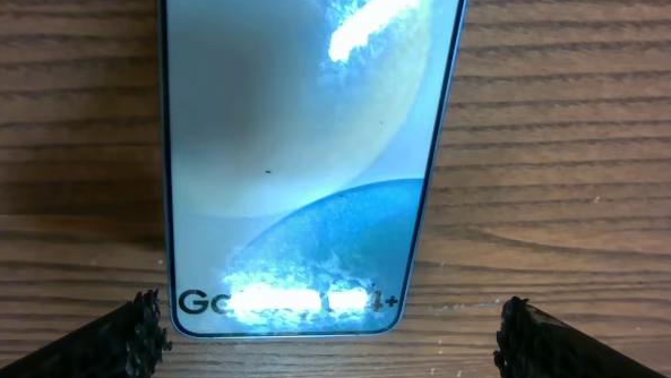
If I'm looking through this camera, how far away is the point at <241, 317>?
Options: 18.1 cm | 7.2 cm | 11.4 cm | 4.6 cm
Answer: 11.4 cm
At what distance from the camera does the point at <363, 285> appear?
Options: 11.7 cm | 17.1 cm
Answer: 11.7 cm
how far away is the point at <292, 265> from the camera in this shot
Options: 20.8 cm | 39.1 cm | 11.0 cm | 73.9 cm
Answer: 11.0 cm
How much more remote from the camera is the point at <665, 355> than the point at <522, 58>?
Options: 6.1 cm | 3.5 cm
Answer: 6.1 cm
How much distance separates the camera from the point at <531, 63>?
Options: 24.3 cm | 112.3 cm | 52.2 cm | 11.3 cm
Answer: 11.3 cm
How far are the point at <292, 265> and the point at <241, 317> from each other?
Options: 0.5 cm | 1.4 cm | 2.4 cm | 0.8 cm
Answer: 2.4 cm
